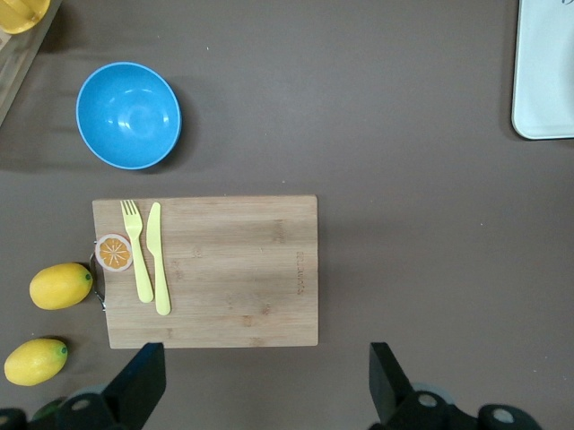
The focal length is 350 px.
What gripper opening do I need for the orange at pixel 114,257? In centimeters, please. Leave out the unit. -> 5.5
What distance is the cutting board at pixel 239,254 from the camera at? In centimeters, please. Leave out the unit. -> 52.0
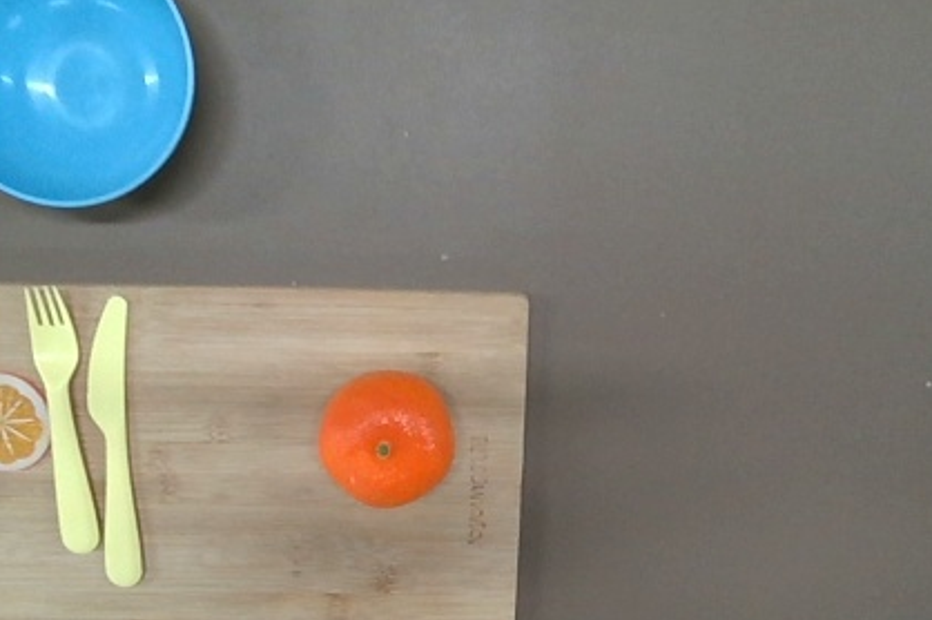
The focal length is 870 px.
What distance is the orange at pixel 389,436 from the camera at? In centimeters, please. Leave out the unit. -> 45.1
